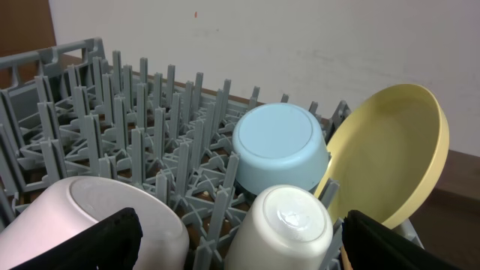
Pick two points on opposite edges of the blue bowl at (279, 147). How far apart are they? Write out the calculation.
True size ≈ 9.3 cm
Opposite edges: (236, 152), (325, 143)
Size in the image = √((325 - 236)² + (152 - 143)²) = 89 px
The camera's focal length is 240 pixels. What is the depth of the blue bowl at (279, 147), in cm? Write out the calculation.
Distance = focal length × true size / size in the image = 240 × 9.3 / 89 = 25.1 cm
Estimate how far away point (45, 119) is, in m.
0.29
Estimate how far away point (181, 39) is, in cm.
57.3
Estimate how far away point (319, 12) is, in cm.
51.1
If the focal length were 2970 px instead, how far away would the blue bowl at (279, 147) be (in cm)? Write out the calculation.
Distance = focal length × true size / size in the image = 2970 × 9.3 / 89 = 310.3 cm
